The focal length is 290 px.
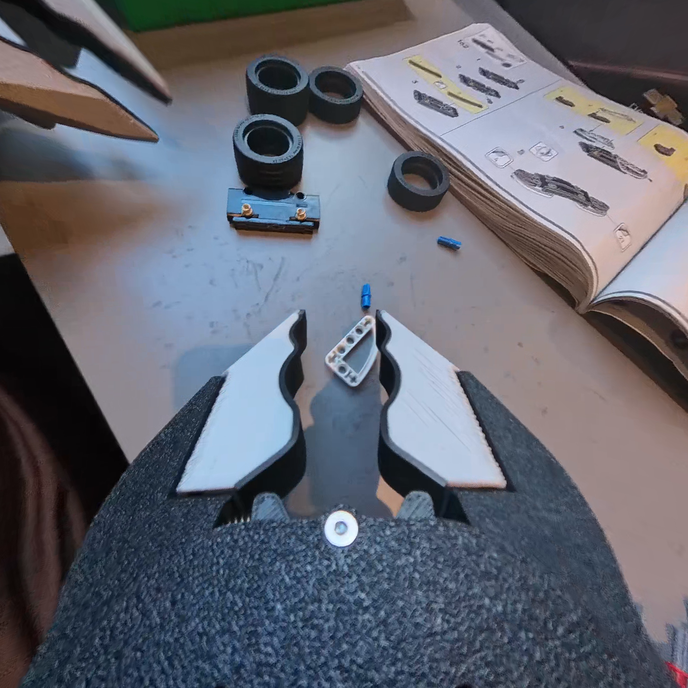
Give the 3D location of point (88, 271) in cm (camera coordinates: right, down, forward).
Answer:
(-13.9, -4.0, 15.7)

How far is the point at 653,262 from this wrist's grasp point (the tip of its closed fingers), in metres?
0.21

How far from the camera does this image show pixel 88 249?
6.33 inches

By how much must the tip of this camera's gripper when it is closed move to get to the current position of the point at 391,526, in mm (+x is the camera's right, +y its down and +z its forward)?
(9, 47, -101)

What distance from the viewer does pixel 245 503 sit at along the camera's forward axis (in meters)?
0.06

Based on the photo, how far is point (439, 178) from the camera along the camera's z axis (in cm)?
20.8

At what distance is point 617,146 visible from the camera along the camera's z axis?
0.22m

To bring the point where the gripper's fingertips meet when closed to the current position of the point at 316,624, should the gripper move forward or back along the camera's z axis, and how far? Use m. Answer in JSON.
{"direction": "back", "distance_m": 0.112}

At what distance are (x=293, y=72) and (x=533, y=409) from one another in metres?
0.28

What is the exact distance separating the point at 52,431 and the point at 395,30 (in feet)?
1.44

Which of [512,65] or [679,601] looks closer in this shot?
[679,601]

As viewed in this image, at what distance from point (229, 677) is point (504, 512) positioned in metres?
0.05

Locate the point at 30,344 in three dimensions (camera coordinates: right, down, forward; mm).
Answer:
(-236, 0, 218)

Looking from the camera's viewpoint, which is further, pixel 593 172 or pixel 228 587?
pixel 593 172

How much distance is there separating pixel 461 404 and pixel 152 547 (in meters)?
0.08

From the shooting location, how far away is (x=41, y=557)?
145 mm

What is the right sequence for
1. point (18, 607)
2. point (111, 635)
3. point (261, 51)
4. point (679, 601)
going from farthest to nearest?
point (261, 51)
point (679, 601)
point (18, 607)
point (111, 635)

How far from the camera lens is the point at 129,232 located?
16.8 centimetres

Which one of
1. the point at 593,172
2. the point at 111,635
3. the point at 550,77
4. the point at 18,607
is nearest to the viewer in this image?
the point at 111,635

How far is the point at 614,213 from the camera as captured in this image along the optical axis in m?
0.20

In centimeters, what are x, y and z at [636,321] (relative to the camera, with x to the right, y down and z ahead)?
(18.4, -1.4, 18.1)

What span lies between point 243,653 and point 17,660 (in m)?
0.17

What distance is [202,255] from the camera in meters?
0.17

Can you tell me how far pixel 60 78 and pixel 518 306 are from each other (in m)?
0.27

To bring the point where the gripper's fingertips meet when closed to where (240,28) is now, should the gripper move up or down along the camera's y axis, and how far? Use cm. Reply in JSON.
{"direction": "up", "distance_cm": 25.0}

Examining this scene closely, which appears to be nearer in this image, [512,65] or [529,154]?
[529,154]

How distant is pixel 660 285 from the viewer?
17.1 cm
